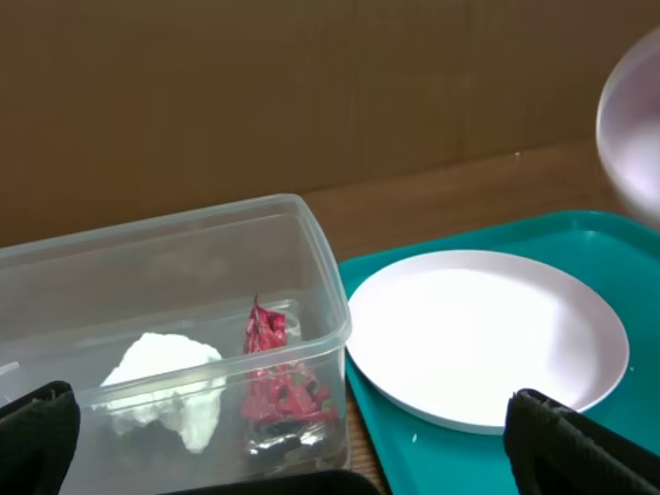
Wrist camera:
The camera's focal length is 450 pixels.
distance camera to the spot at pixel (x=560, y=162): 61.3cm
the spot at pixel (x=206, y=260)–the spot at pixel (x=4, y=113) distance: 36.2cm
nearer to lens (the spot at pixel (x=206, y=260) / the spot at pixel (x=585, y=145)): The spot at pixel (x=206, y=260)
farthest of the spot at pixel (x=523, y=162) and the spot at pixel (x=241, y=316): The spot at pixel (x=523, y=162)
